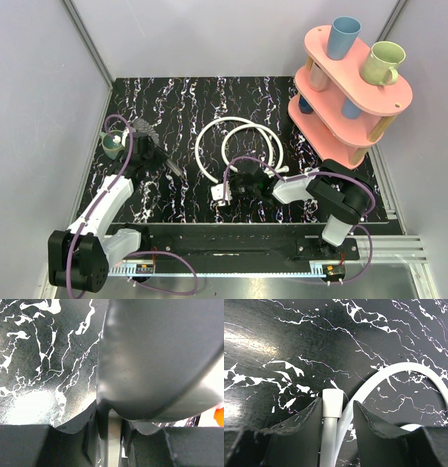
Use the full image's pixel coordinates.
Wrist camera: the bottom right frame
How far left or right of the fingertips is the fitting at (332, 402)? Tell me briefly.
Should be 0.4 centimetres left.

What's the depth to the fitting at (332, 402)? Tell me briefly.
Approximately 14.2 centimetres.

